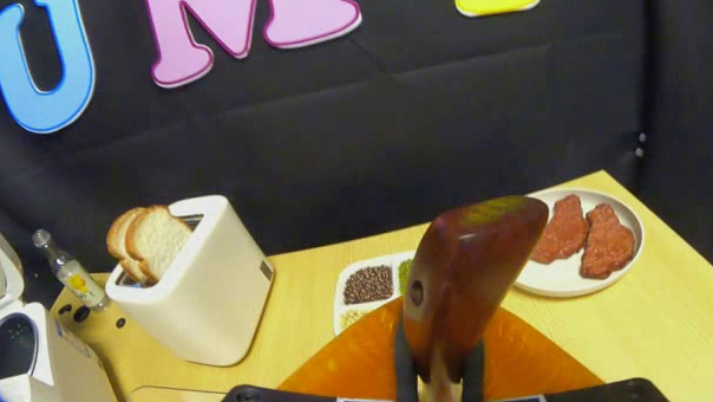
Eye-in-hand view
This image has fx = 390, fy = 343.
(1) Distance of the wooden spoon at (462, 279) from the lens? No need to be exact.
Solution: 8 centimetres
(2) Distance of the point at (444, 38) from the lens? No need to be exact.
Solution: 53 centimetres
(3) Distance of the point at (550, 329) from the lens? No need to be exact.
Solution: 35 centimetres
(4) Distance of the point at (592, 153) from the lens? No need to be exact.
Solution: 69 centimetres
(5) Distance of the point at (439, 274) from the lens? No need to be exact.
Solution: 8 centimetres
